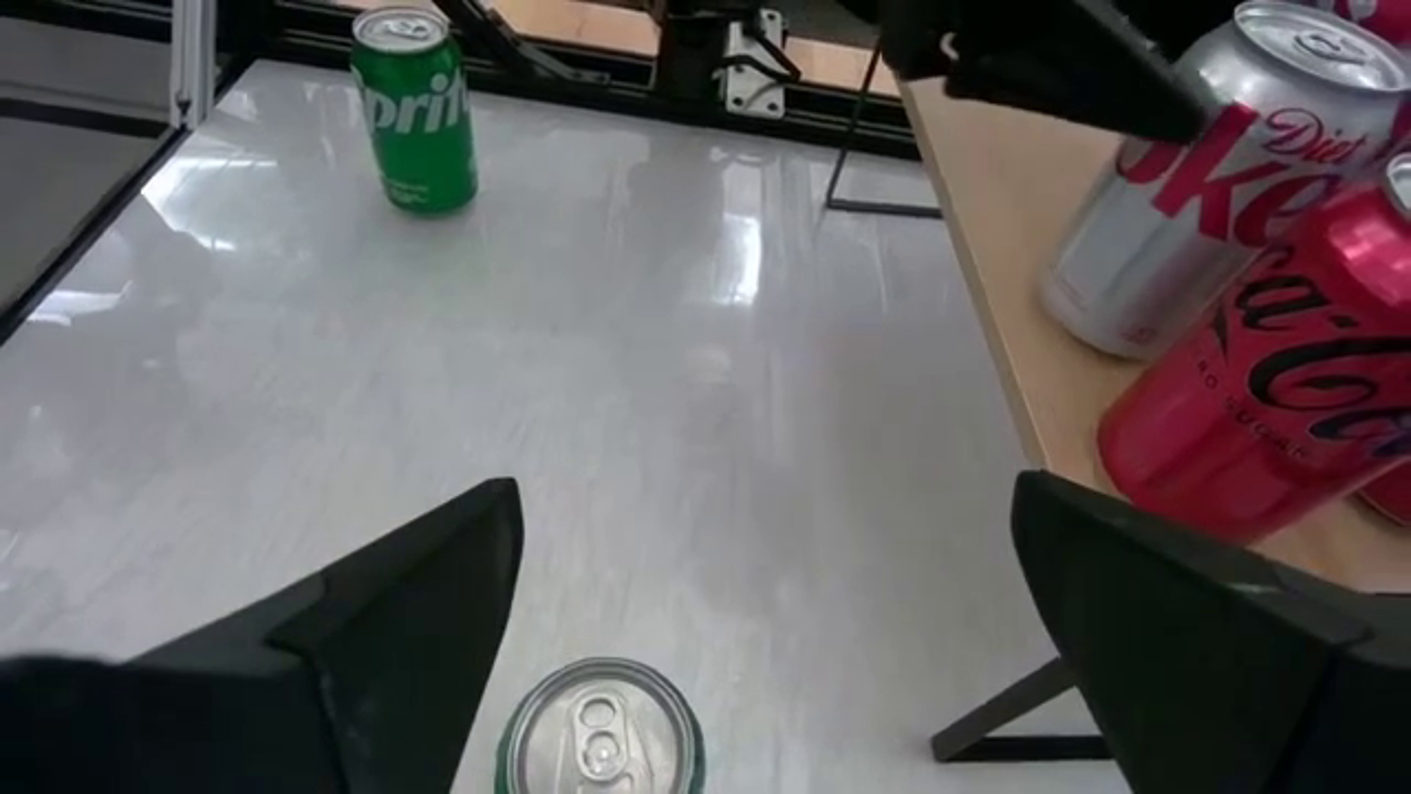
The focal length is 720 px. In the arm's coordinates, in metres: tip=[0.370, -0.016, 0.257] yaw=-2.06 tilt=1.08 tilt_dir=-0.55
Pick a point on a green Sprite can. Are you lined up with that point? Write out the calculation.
Green Sprite can: at (605, 728)
Going straight down, the gripper lands at: (678, 763)
Gap right in the image ≈ -0.023 m
Gap up in the image ≈ 0.007 m
Image right, in the arm's axes = (cos(yaw), sin(yaw)) = (cos(-2.06), sin(-2.06)) = (-0.470, -0.883)
Image up, in the arm's axes = (-sin(yaw), cos(yaw)) = (0.883, -0.470)
Move = gap right * image right + gap up * image up = -0.023 * (-0.470, -0.883) + 0.007 * (0.883, -0.470) = (0.017, 0.017) m
Target = tip + move = (0.370, -0.016) + (0.017, 0.017) = (0.387, 0.001) m
Distance to move = sqrt(0.017^2 + 0.017^2) = 0.024 m
Lined up (within 0.02 m)? 0.024 >= 0.02, so no
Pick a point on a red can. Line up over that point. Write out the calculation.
Red can: at (1257, 426)
Going straight down, the gripper lands at: (678, 763)
Gap right in the image ≈ 0.156 m
Gap up in the image ≈ 0.072 m
Image right, in the arm's axes = (cos(yaw), sin(yaw)) = (cos(-2.06), sin(-2.06)) = (-0.470, -0.883)
Image up, in the arm's axes = (-sin(yaw), cos(yaw)) = (0.883, -0.470)
Move = gap right * image right + gap up * image up = 0.156 * (-0.470, -0.883) + 0.072 * (0.883, -0.470) = (-0.010, -0.172) m
Target = tip + move = (0.370, -0.016) + (-0.010, -0.172) = (0.360, -0.188) m
Distance to move = sqrt((-0.010)^2 + (-0.172)^2) = 0.172 m
Lined up to begin with (within 0.02 m)? 0.172 >= 0.02, so no
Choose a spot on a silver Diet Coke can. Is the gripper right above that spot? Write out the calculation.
Silver Diet Coke can: at (1306, 80)
Going straight down, the gripper lands at: (678, 763)
Gap right in the image ≈ 0.168 m
Gap up in the image ≈ 0.155 m
Image right, in the arm's axes = (cos(yaw), sin(yaw)) = (cos(-2.06), sin(-2.06)) = (-0.470, -0.883)
Image up, in the arm's axes = (-sin(yaw), cos(yaw)) = (0.883, -0.470)
Move = gap right * image right + gap up * image up = 0.168 * (-0.470, -0.883) + 0.155 * (0.883, -0.470) = (0.058, -0.221) m
Target = tip + move = (0.370, -0.016) + (0.058, -0.221) = (0.428, -0.237) m
Distance to move = sqrt(0.058^2 + (-0.221)^2) = 0.228 m
Lined up (within 0.02 m)? 0.228 >= 0.02, so no
